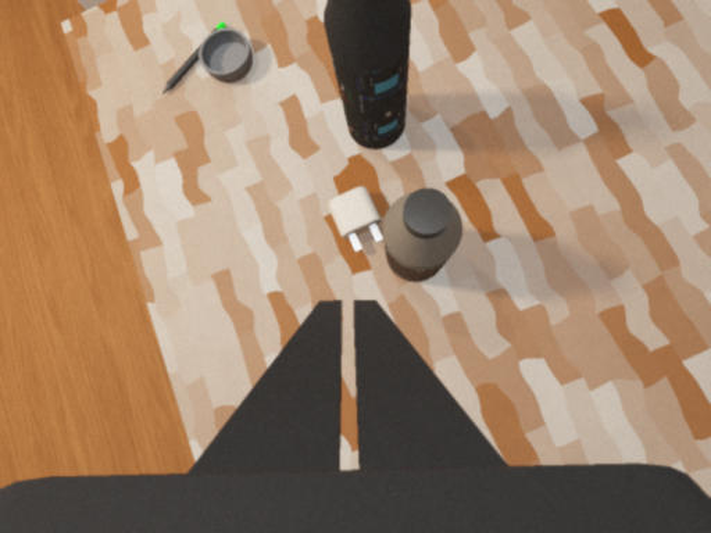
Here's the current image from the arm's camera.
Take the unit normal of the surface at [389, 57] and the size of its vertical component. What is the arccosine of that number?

~90°.

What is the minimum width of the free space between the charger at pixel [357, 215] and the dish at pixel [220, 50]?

~18.2 cm.

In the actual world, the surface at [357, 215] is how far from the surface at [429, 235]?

~13.1 cm.

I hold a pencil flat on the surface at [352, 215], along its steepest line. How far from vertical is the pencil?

~90°.

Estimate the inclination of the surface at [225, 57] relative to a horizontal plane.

~0°.

